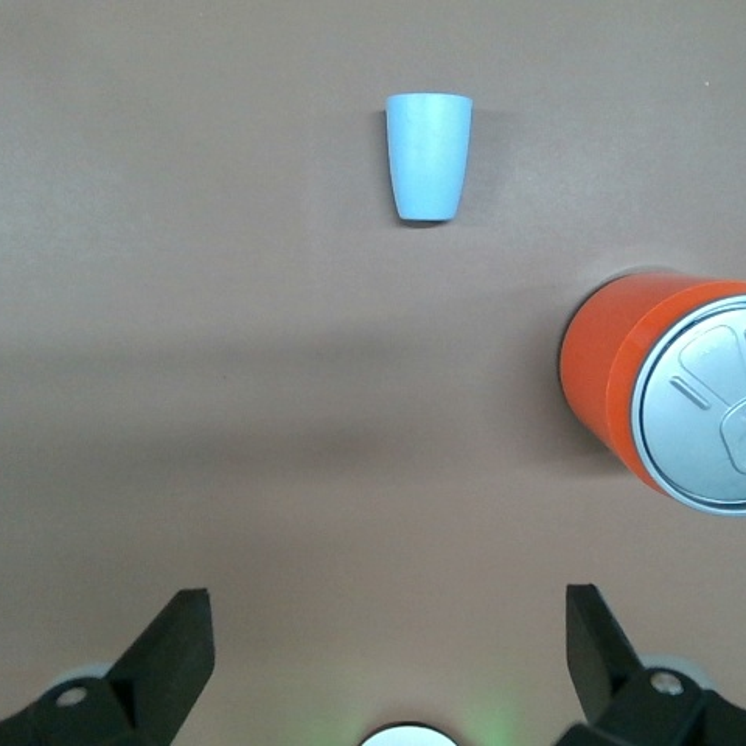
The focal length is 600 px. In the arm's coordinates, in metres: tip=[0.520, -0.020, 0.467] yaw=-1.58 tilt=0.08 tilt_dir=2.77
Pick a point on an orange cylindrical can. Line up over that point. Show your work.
Orange cylindrical can: pixel (669, 353)
Going straight down, the gripper lands at: (426, 347)
Error right in the picture ≈ 0.175 m
Error up in the picture ≈ 0.023 m
Picture right, in the arm's axes = (cos(yaw), sin(yaw)) = (cos(-1.58), sin(-1.58)) = (-0.009, -1.000)
Picture up, in the arm's axes = (-sin(yaw), cos(yaw)) = (1.000, -0.009)
Move = error right × picture right + error up × picture up = 0.175 × (-0.009, -1.000) + 0.023 × (1.000, -0.009) = (0.021, -0.175) m
Target = tip + move = (0.520, -0.020) + (0.021, -0.175) = (0.541, -0.195) m
Length of the move = √(0.021² + (-0.175)²) = 0.176 m
Lined up to begin with (within 0.02 m)? 0.176 ≥ 0.02, so no
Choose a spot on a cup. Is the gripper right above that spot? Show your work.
Cup: pixel (428, 123)
Going straight down, the gripper lands at: (426, 347)
Error right in the picture ≈ 0.005 m
Error up in the picture ≈ 0.206 m
Picture right, in the arm's axes = (cos(yaw), sin(yaw)) = (cos(-1.58), sin(-1.58)) = (-0.009, -1.000)
Picture up, in the arm's axes = (-sin(yaw), cos(yaw)) = (1.000, -0.009)
Move = error right × picture right + error up × picture up = 0.005 × (-0.009, -1.000) + 0.206 × (1.000, -0.009) = (0.206, -0.007) m
Target = tip + move = (0.520, -0.020) + (0.206, -0.007) = (0.726, -0.027) m
Length of the move = √(0.206² + (-0.007)²) = 0.206 m
Lined up (within 0.02 m)? 0.206 ≥ 0.02, so no
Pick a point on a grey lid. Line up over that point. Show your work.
Grey lid: pixel (745, 395)
Going straight down, the gripper lands at: (426, 347)
Error right in the picture ≈ 0.231 m
Error up in the picture ≈ -0.008 m
Picture right, in the arm's axes = (cos(yaw), sin(yaw)) = (cos(-1.58), sin(-1.58)) = (-0.009, -1.000)
Picture up, in the arm's axes = (-sin(yaw), cos(yaw)) = (1.000, -0.009)
Move = error right × picture right + error up × picture up = 0.231 × (-0.009, -1.000) + (-0.008) × (1.000, -0.009) = (-0.010, -0.231) m
Target = tip + move = (0.520, -0.020) + (-0.010, -0.231) = (0.510, -0.251) m
Length of the move = √((-0.010)² + (-0.231)²) = 0.231 m
Lined up to begin with (within 0.02 m)? 0.231 ≥ 0.02, so no
